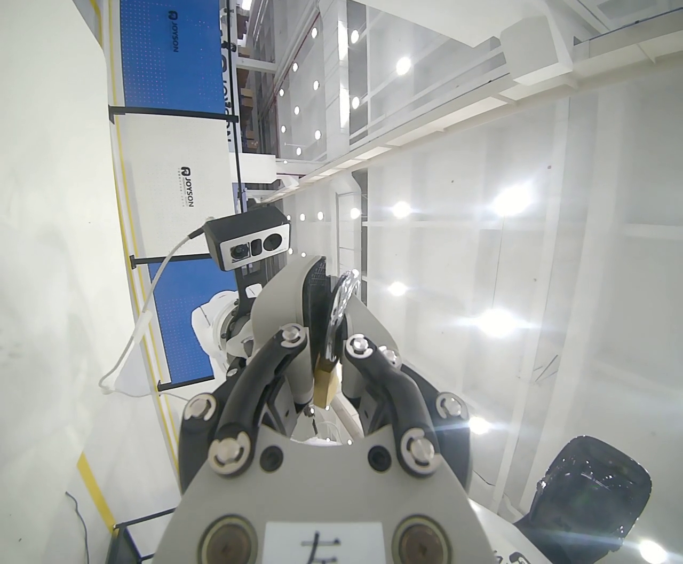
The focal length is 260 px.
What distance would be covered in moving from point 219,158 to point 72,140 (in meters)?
2.517

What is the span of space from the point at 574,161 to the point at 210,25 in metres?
6.359

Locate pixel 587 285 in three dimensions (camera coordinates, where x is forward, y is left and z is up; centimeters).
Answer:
(511.6, -542.5, -6.4)

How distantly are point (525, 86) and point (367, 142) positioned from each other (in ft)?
14.994

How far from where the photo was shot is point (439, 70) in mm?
6221

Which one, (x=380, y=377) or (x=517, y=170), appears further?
(x=517, y=170)

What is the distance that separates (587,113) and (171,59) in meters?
6.439

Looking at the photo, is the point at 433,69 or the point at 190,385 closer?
the point at 190,385

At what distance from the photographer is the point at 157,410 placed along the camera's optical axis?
111.18 inches

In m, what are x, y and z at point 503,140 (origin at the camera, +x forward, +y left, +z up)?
(5.714, -3.988, 3.307)

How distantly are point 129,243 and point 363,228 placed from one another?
301.35 inches

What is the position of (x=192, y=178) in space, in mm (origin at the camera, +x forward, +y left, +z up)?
(2453, 1370, 1022)

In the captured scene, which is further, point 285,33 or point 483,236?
point 285,33

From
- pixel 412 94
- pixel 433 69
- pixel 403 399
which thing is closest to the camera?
pixel 403 399

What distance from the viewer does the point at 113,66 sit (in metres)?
1.931

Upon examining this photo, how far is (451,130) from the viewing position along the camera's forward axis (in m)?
6.339

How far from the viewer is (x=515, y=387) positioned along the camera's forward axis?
267.88 inches

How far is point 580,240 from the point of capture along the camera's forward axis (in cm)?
505.4

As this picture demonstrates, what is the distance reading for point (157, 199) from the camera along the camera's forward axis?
7.906 feet

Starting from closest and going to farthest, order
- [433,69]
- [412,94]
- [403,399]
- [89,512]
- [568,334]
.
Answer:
[403,399], [89,512], [568,334], [433,69], [412,94]

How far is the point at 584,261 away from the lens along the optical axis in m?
5.052

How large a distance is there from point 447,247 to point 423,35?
562.4 cm

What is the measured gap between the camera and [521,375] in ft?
21.973
